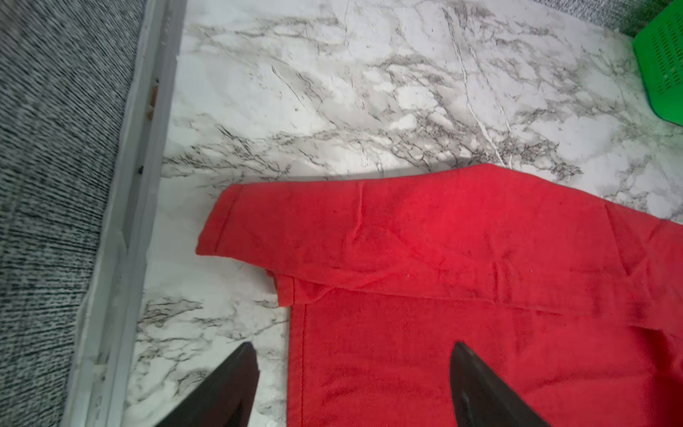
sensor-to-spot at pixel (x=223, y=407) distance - 77 mm
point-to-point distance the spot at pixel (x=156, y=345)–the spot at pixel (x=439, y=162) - 318 mm
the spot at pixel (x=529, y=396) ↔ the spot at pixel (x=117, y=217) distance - 450 mm
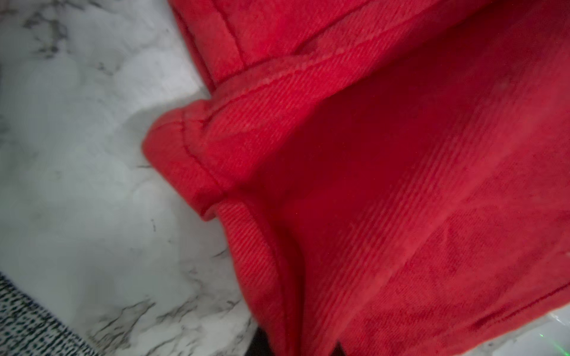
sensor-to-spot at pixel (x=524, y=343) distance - 129 mm
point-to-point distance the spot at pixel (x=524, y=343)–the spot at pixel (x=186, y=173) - 224 mm
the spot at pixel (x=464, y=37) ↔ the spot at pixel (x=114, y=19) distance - 121 mm
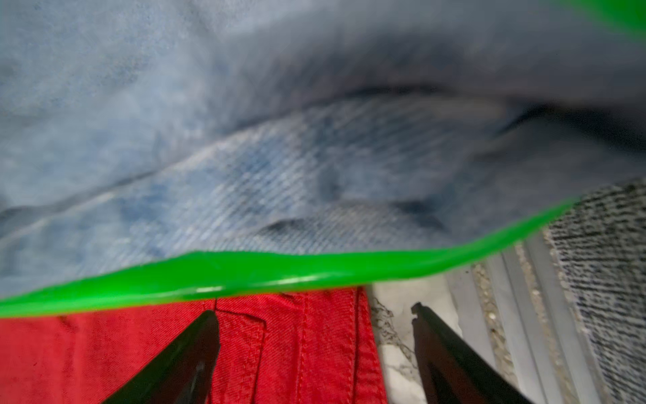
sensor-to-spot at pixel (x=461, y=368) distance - 66 mm
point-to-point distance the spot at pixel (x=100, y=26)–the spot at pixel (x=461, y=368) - 201 mm
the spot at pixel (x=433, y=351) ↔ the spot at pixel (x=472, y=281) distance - 64 mm
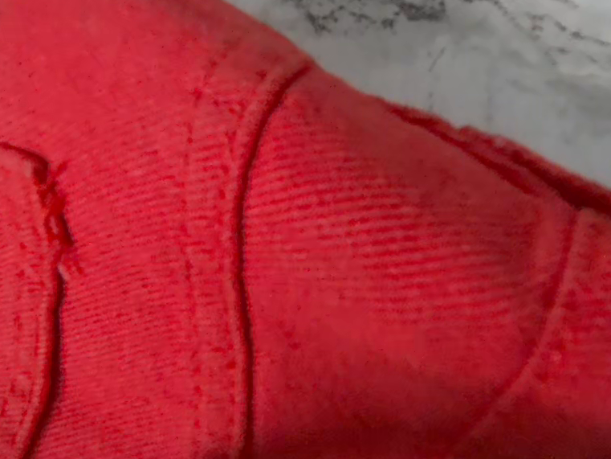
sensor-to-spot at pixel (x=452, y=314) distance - 79 mm
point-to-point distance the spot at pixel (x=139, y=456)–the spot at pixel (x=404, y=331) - 55 mm
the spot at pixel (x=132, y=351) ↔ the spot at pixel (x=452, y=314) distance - 58 mm
